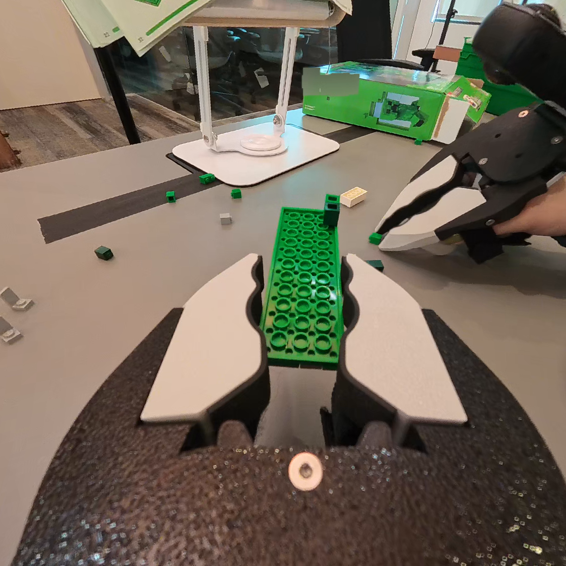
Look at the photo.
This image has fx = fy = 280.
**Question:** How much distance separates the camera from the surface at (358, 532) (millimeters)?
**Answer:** Somewhere near 43 mm.

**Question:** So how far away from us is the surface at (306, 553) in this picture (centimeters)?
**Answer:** Approximately 4.2 cm.

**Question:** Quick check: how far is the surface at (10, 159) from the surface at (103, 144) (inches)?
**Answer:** Just about 21.8 in.

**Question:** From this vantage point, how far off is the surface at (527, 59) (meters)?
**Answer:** Estimated at 0.136 m.

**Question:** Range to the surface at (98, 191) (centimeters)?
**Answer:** The depth is 33.5 cm.

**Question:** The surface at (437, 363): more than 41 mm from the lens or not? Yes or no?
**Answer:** yes

